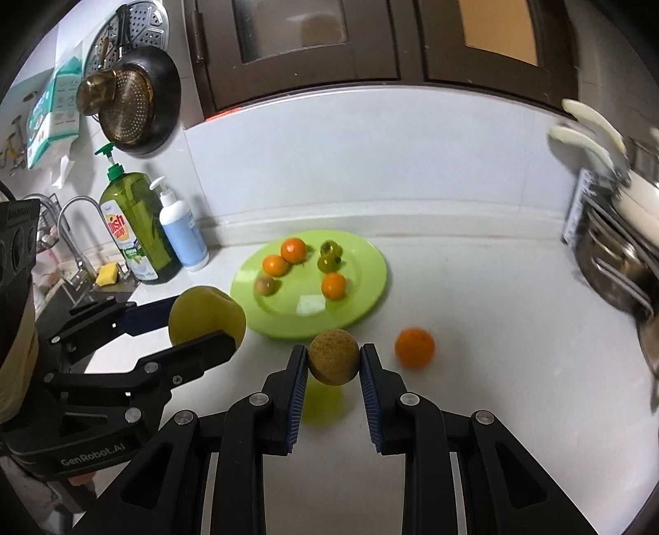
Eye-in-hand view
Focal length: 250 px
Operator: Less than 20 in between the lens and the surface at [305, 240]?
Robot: Yes
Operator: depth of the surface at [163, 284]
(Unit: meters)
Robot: Approximately 0.422 m.
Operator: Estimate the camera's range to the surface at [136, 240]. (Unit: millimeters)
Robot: That's 350 mm.
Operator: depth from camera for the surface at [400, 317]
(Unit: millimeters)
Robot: Around 299 mm.
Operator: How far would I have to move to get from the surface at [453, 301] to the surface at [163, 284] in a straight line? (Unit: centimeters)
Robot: Close to 50.5 cm.
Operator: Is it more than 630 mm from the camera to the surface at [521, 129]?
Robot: No
